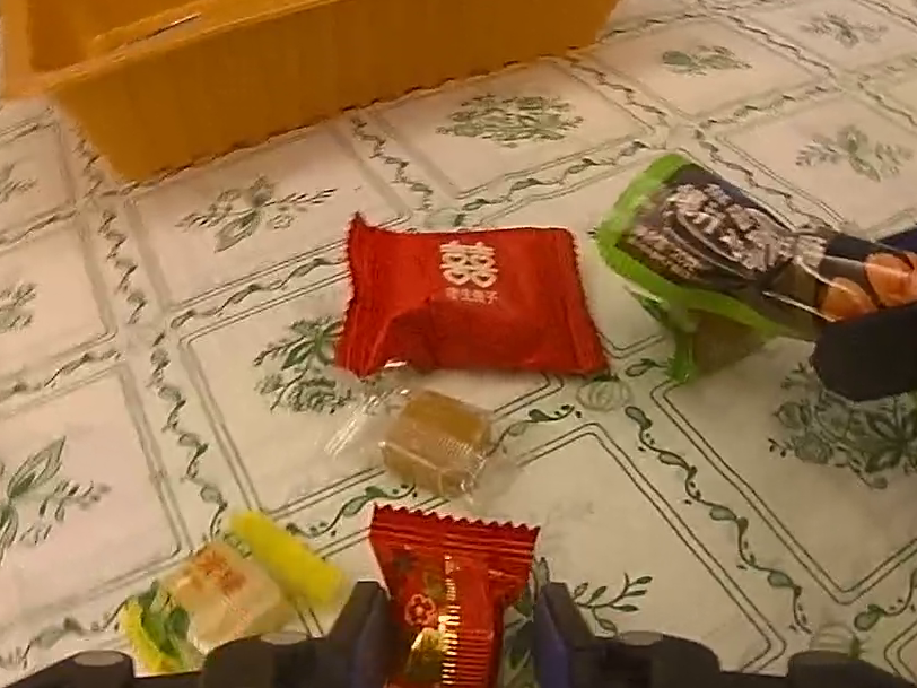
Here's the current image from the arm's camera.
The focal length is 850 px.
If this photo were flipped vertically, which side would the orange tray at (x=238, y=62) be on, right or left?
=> left
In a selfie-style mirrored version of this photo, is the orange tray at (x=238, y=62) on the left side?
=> no
